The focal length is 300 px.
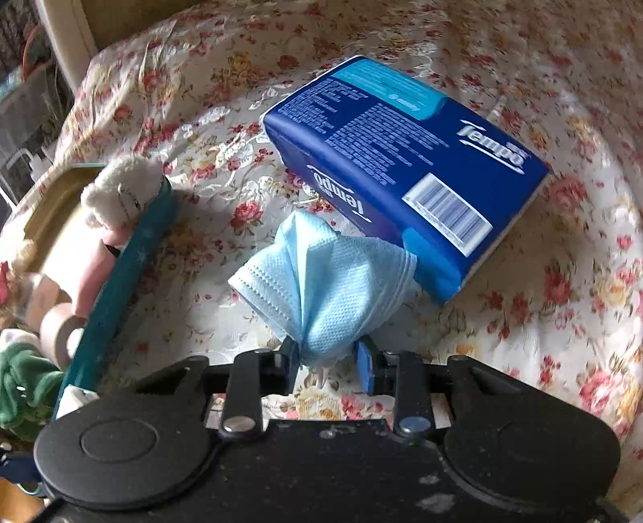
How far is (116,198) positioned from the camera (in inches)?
6.29

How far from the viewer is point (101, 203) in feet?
0.52

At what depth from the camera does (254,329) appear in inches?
7.19

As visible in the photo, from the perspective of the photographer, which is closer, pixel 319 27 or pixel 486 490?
pixel 486 490

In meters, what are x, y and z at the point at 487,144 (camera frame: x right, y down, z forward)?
(0.084, -0.064, 0.136)

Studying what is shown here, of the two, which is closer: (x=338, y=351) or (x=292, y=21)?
(x=338, y=351)

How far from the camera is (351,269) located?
0.12 meters

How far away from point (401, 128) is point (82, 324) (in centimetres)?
23.1

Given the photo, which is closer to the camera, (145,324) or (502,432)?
(502,432)

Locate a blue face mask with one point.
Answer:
(326, 282)

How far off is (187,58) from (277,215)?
0.23 metres

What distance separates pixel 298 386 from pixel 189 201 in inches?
6.77

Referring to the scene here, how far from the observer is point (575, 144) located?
206mm

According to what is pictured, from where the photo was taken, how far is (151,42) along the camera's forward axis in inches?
10.10

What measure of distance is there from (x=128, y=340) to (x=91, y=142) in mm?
272

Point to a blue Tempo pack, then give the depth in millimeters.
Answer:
(406,169), 137 millimeters

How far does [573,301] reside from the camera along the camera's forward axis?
0.15m

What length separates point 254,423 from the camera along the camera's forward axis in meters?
0.06

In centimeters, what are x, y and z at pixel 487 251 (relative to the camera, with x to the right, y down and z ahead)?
(7.2, -0.6, 12.3)
